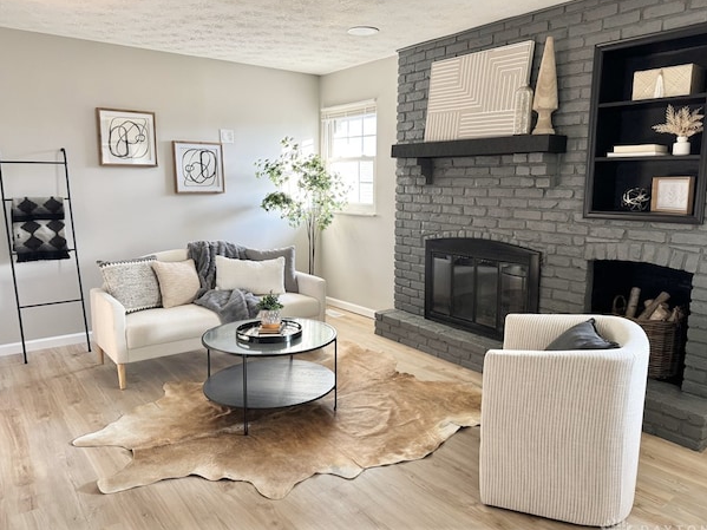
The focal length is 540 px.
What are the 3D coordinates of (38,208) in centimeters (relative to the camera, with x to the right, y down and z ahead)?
(-241, -43, 419)

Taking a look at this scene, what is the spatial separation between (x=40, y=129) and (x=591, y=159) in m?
4.04

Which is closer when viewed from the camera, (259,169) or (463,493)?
(463,493)

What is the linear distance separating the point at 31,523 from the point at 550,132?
345cm

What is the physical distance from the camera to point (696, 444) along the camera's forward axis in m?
2.79

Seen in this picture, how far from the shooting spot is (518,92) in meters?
3.61

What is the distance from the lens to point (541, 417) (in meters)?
2.15

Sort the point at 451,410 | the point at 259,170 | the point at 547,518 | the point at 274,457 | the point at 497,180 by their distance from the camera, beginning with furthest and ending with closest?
the point at 259,170 > the point at 497,180 > the point at 451,410 > the point at 274,457 > the point at 547,518

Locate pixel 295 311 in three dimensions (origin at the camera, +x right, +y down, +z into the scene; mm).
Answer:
(-456, 364, 4296)

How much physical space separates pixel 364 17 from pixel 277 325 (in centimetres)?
214

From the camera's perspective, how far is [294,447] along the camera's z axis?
2.79 meters

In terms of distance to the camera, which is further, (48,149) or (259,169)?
(259,169)

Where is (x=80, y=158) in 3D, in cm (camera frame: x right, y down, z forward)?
(-222, -87, 446)

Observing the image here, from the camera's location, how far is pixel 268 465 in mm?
2620

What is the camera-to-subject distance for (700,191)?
9.39 feet

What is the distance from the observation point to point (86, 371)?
12.9 feet

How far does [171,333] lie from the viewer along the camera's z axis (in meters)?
3.70

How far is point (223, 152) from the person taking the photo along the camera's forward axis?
5237 mm

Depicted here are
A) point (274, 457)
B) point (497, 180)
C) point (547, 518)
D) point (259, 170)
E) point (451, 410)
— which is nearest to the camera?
point (547, 518)

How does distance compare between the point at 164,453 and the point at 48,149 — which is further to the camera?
the point at 48,149

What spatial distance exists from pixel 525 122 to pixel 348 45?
5.58 feet

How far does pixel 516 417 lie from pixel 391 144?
10.8ft

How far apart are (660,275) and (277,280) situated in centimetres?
277
